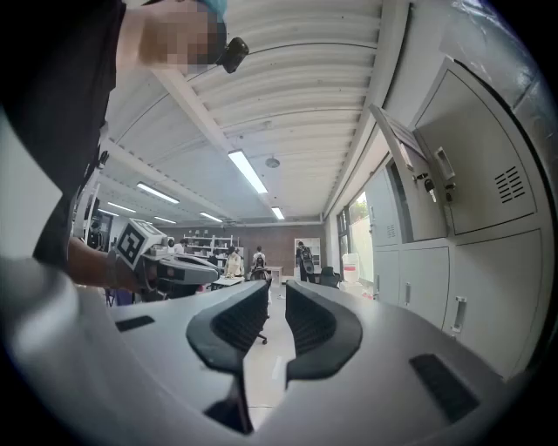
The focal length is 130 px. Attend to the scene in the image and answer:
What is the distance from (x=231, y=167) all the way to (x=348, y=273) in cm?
276.2

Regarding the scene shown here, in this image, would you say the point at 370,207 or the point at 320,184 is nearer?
the point at 370,207

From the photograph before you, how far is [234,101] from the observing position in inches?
44.39

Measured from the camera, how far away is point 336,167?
228.8 centimetres

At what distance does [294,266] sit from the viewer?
4409 mm

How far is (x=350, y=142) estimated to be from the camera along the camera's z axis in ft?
5.442

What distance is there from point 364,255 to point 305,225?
8.058ft

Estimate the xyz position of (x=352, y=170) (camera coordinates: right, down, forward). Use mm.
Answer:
(1270, -828, 2016)

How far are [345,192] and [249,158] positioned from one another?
6.733ft

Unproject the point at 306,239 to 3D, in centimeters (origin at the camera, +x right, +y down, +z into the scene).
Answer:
(94.2, 72.4, 435.6)

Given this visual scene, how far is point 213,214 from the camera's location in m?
4.474

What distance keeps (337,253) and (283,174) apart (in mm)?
3006

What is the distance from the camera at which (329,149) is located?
6.067 ft

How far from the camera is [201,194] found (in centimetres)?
344.7

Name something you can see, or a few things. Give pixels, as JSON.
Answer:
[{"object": "door", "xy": [410, 152]}]

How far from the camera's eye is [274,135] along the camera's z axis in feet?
5.359

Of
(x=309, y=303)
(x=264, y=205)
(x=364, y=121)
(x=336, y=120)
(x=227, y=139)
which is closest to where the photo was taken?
(x=309, y=303)

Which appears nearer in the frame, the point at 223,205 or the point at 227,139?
the point at 227,139
